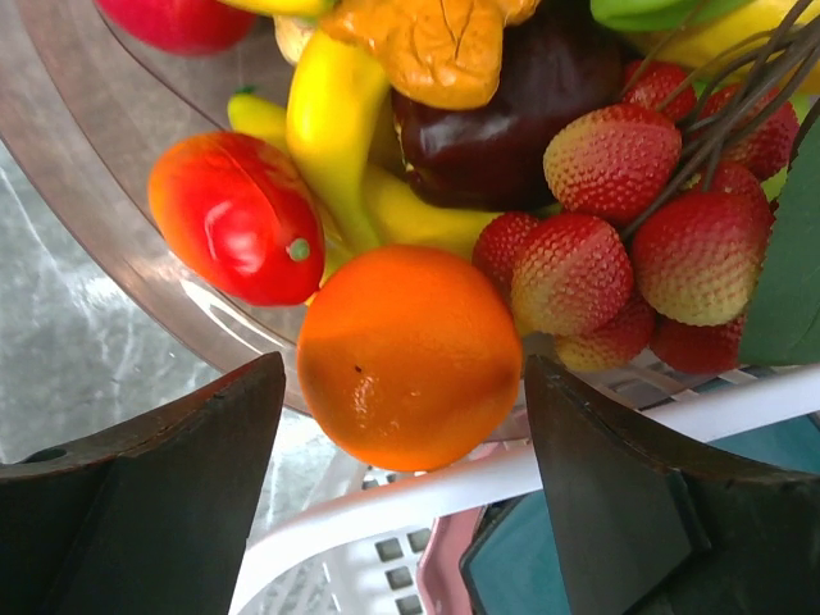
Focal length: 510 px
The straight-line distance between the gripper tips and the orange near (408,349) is 0.9 cm.
